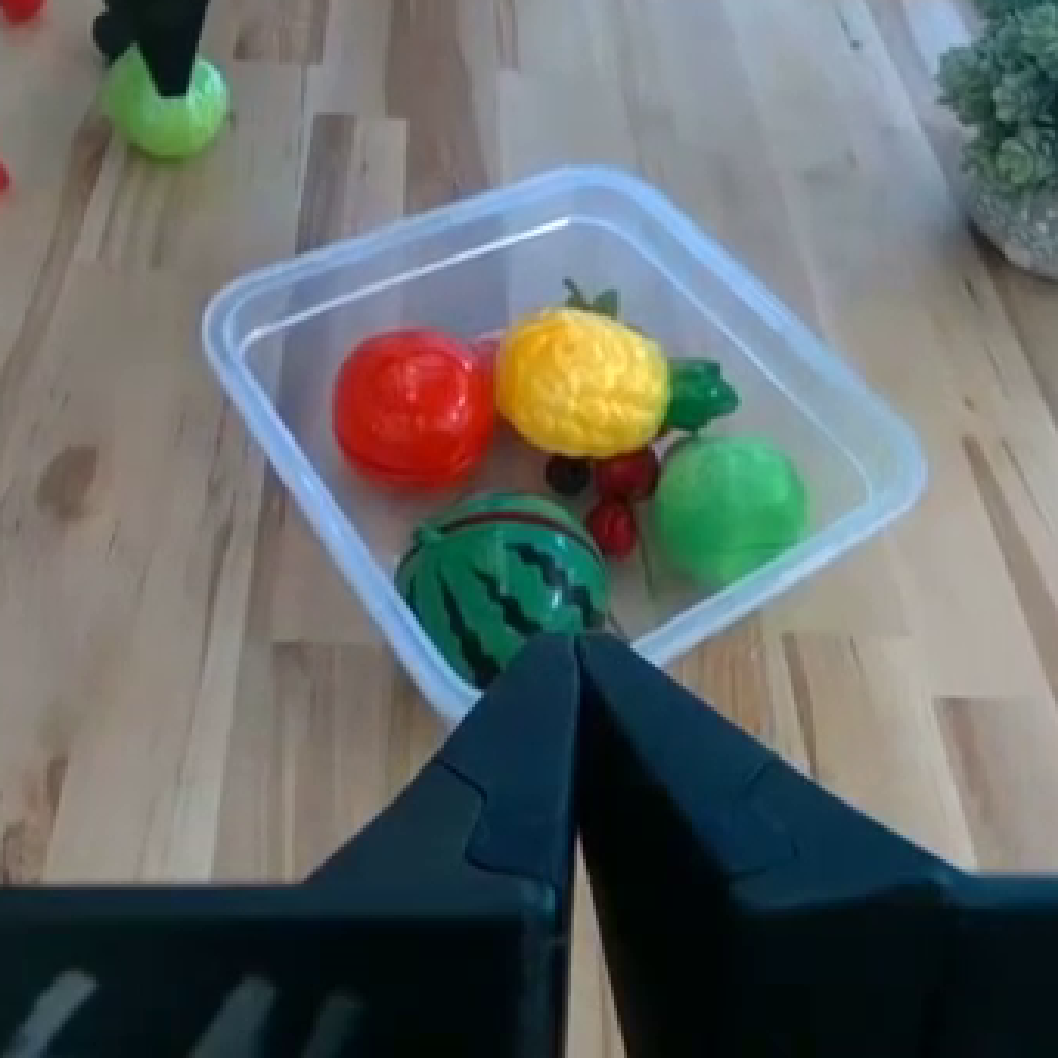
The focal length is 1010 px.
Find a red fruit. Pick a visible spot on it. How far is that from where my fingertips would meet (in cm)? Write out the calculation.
Where the fingertips would meet: pixel (573, 677), depth ~ 10.9 cm
Red fruit: pixel (414, 404), depth ~ 33.8 cm
Ahead = object depth - fingertip depth = 33.8 - 10.9 = 22.9 cm
Right of the fingertips ~ -3.1 cm
Down from the fingertips ~ -5.2 cm
Total distance = sqrt(ahead**2 + right**2 + down**2) = sqrt(22.9**2 + (-3.1)**2 + (-5.2)**2) = 23.7 cm
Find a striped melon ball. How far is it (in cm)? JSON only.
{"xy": [507, 591], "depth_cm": 27.3}
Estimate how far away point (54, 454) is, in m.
0.366
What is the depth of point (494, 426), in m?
0.363
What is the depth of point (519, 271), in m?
0.404
